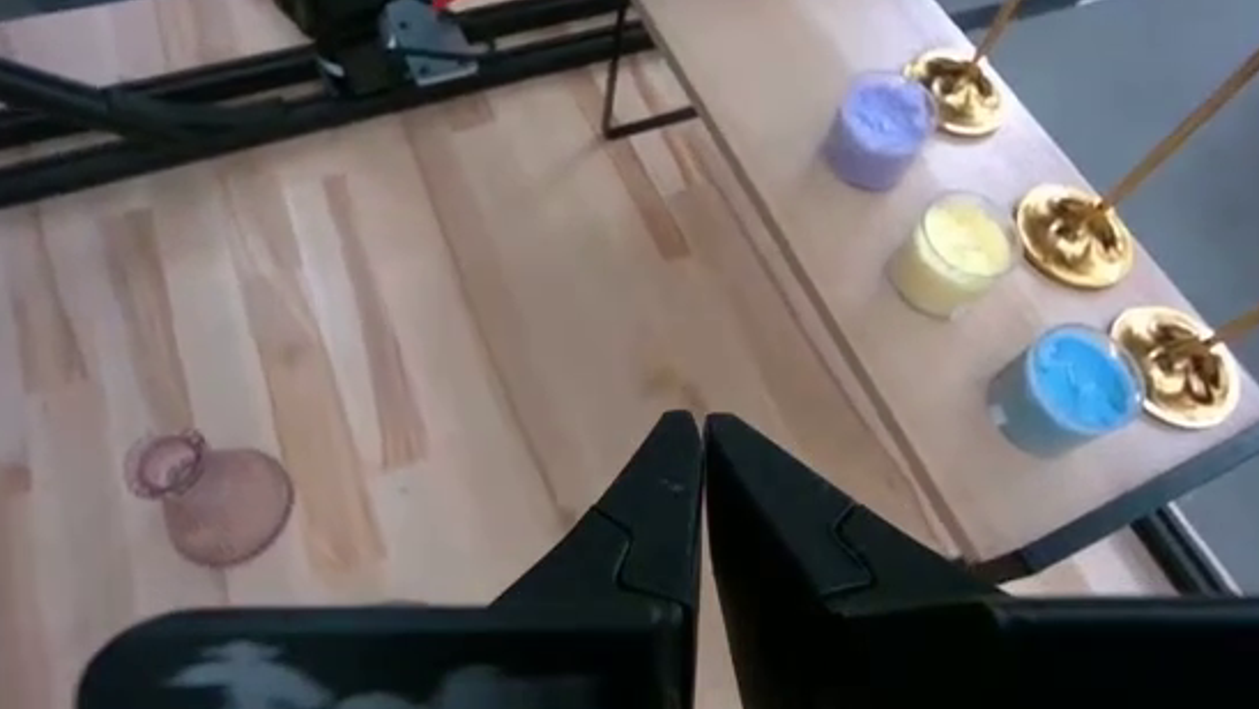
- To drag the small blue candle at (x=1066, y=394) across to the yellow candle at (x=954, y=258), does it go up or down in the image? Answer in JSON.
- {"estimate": "up"}
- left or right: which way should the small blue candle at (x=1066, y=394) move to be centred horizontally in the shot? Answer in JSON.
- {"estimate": "left"}
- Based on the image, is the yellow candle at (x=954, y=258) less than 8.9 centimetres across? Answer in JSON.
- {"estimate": true}
